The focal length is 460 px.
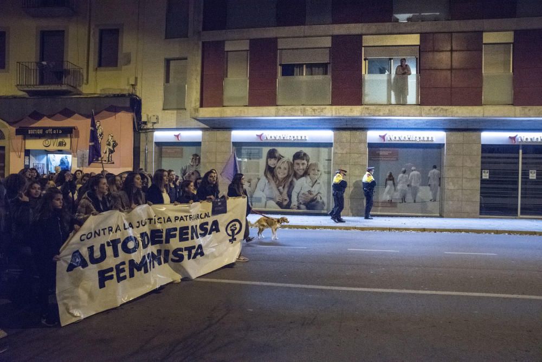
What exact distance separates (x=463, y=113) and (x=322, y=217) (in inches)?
250

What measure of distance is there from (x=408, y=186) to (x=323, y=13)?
7.64 m

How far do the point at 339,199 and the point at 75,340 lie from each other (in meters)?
11.8

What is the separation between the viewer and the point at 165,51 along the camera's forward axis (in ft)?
65.1

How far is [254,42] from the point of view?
18.5 metres

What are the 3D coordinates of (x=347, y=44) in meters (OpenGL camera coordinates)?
(2.95, 5.26, -17.70)

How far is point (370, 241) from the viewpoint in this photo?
11.5 metres

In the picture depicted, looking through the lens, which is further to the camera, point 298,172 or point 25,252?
point 298,172

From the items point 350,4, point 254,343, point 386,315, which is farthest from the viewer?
point 350,4

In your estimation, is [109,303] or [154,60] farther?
[154,60]

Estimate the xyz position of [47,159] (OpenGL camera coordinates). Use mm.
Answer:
(-10320, 1003, -21172)

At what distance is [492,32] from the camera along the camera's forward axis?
1683 cm

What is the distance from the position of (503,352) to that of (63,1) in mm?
21821

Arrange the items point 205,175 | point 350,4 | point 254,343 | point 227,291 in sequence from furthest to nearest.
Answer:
point 350,4
point 205,175
point 227,291
point 254,343

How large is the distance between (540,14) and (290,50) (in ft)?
30.2

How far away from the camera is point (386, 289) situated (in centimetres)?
669

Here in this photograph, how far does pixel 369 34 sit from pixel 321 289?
525 inches

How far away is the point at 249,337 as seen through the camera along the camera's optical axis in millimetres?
4703

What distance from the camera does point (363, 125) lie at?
1798 cm

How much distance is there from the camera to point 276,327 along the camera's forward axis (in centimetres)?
501

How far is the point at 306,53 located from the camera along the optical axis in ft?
59.5

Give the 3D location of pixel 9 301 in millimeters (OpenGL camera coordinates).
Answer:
(-3499, -1610, -6121)

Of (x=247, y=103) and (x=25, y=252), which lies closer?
(x=25, y=252)
